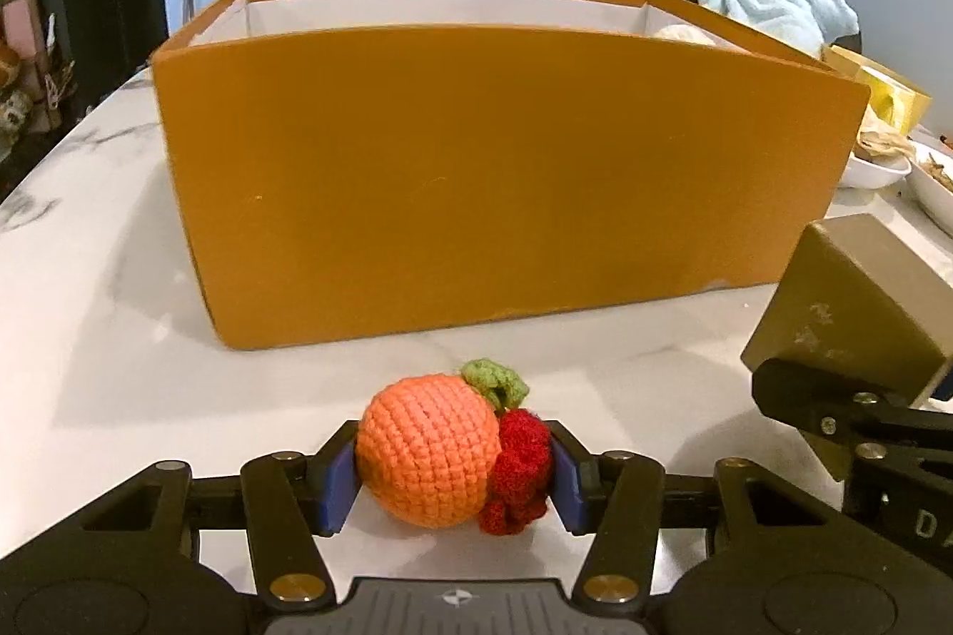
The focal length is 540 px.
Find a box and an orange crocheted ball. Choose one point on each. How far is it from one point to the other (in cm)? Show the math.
Box: at (390, 151), depth ~ 15.7 cm
Orange crocheted ball: at (430, 432), depth ~ 12.2 cm
Offset in the image plane ~ 7.8 cm
Depth offset = 15.7 - 12.2 = 3.5 cm
Total distance = sqrt(offset in the image plane**2 + depth offset**2) = sqrt(7.8**2 + 3.5**2) = 8.5 cm
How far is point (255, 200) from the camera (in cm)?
15.7
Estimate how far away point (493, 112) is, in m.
0.156
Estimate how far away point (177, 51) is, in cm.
12.2
